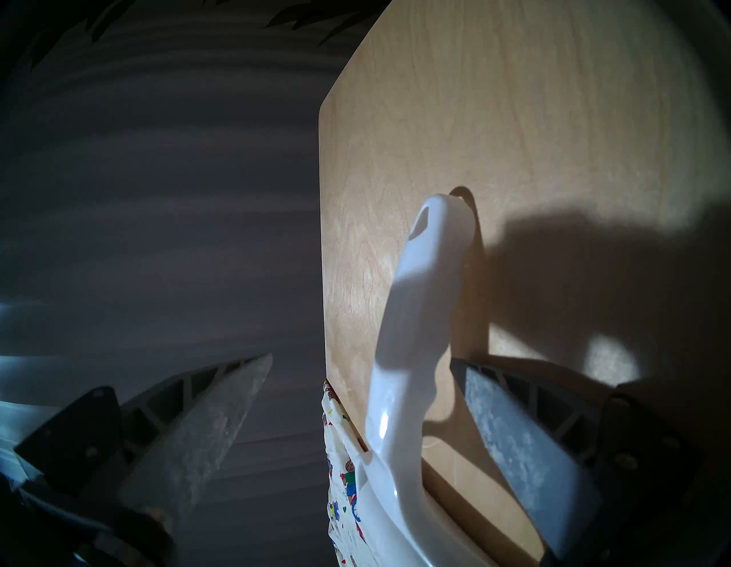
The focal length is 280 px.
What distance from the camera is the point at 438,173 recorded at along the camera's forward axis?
126mm

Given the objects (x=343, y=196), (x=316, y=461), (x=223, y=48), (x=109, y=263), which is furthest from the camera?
(x=316, y=461)

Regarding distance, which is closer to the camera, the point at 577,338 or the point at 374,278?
the point at 577,338

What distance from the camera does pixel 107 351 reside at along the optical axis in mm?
828

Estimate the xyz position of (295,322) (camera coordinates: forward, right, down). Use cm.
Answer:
(103.1, -24.5, 15.6)

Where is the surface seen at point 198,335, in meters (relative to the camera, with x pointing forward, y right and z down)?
(0.925, -0.570, 0.192)

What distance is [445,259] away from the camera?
0.10 m

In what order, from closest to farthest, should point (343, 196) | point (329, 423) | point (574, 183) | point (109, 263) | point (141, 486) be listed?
1. point (141, 486)
2. point (574, 183)
3. point (343, 196)
4. point (329, 423)
5. point (109, 263)

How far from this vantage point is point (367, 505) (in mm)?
143

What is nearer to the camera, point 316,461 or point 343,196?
point 343,196

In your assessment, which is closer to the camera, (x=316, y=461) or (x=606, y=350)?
(x=606, y=350)

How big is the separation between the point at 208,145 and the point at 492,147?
928mm

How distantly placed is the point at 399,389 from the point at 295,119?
37.44 inches

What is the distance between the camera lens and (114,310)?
0.81 metres

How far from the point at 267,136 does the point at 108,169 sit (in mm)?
498

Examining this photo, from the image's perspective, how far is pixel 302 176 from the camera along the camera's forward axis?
35.40 inches

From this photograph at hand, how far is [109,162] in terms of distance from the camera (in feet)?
2.27

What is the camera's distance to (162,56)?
64.9 cm

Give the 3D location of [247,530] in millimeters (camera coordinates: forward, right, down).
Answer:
(1168, -573, 1259)

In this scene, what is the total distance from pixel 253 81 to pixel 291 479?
1573 mm

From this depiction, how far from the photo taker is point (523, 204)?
85 mm

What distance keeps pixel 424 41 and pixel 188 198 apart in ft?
2.93

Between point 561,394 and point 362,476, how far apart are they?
0.449 feet
